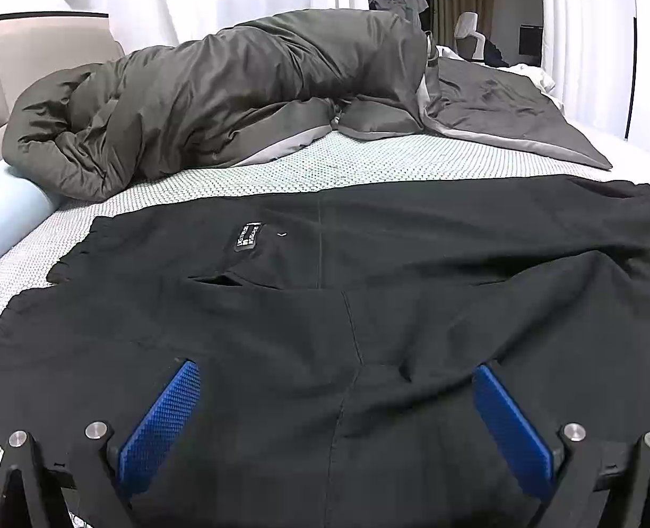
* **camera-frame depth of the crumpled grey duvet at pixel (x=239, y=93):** 633 millimetres
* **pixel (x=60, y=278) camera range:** 315 millimetres
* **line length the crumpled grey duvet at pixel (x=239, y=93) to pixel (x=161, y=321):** 568 millimetres
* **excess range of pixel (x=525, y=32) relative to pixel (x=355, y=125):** 1621 millimetres
